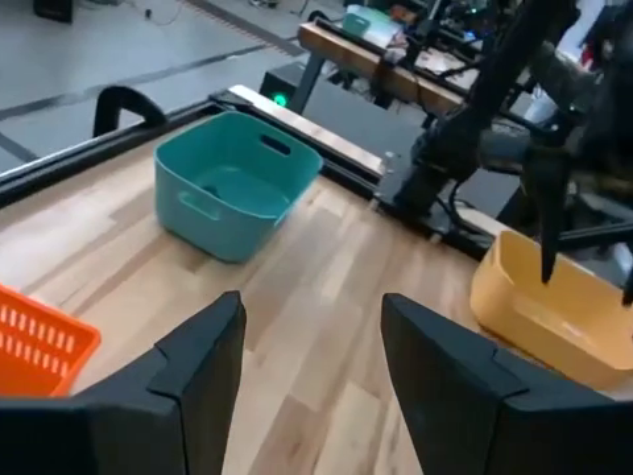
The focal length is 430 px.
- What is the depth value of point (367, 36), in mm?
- 1808 mm.
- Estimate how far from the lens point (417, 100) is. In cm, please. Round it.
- 159 cm.
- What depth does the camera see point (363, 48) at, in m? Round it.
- 1.70 m.
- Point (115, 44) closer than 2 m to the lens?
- No.
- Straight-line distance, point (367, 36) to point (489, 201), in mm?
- 843 mm.
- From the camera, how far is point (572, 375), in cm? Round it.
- 52 cm.
